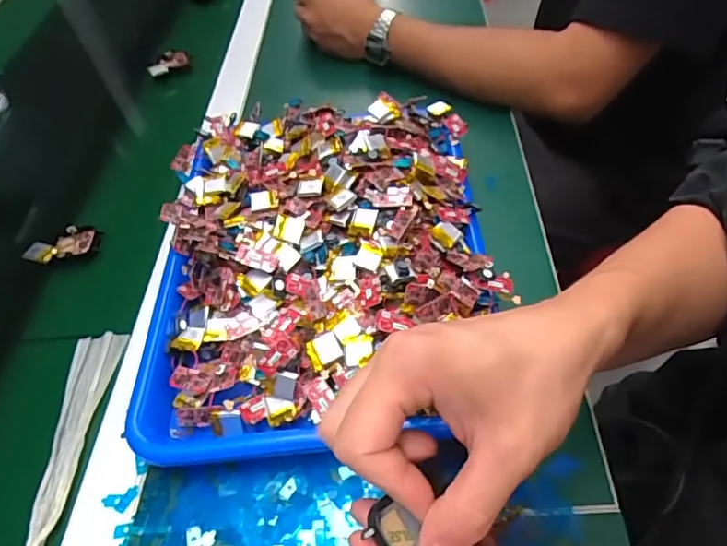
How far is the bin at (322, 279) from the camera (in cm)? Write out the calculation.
Opposite edges: (156, 296), (520, 296)
True size ≈ 29.7 cm
Apparent size = 520 - 156 = 364 px
Focal length ≈ 520 px
Distance = focal length × true size / apparent size = 520 × 29.7 / 364 = 42.4 cm
